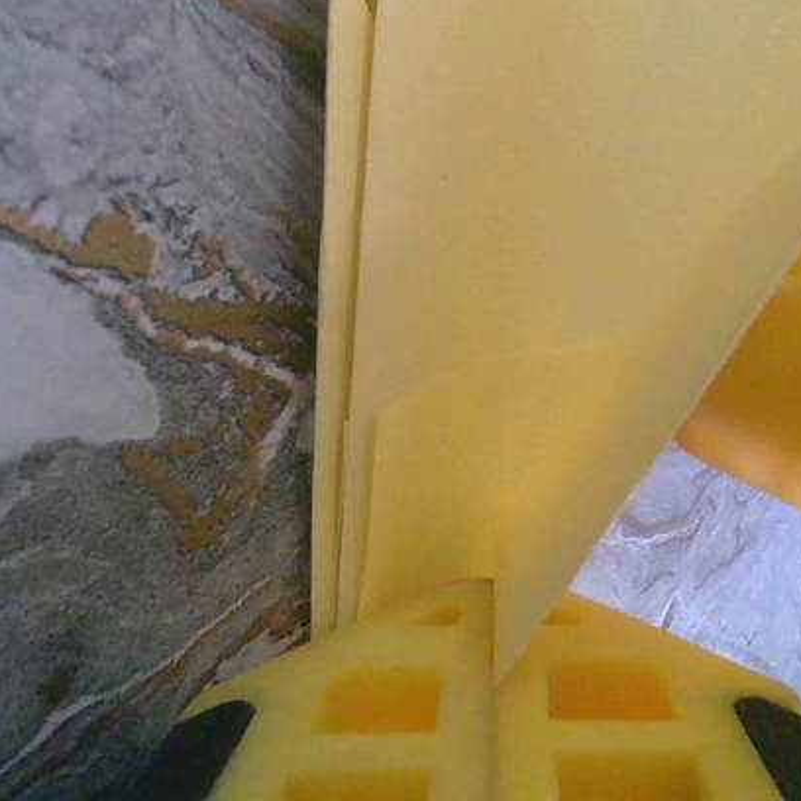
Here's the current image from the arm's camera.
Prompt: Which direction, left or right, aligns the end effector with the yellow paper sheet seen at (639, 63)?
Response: The yellow paper sheet seen at (639, 63)? right.

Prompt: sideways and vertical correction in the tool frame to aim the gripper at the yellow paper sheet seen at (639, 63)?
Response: Shift 1.4 cm to the right and 6.3 cm up.

